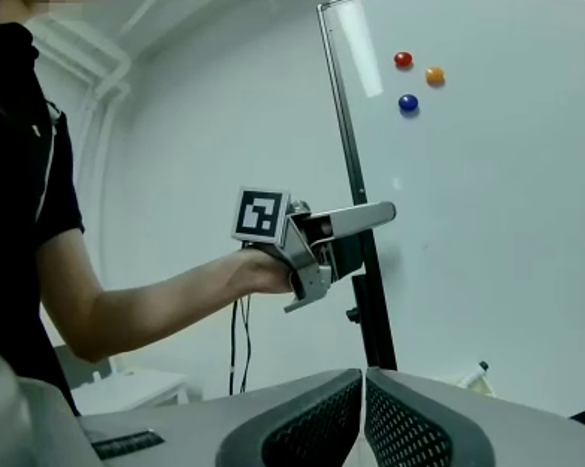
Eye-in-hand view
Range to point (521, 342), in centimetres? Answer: about 17.9 cm
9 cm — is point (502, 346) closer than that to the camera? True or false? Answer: false
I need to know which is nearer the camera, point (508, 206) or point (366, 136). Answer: point (508, 206)
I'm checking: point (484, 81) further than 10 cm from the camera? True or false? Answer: true
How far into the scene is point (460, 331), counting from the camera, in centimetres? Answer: about 22.3 cm
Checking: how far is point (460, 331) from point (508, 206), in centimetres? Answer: about 18.6 cm
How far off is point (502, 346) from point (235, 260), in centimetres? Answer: about 37.7 cm
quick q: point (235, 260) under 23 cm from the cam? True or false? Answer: false
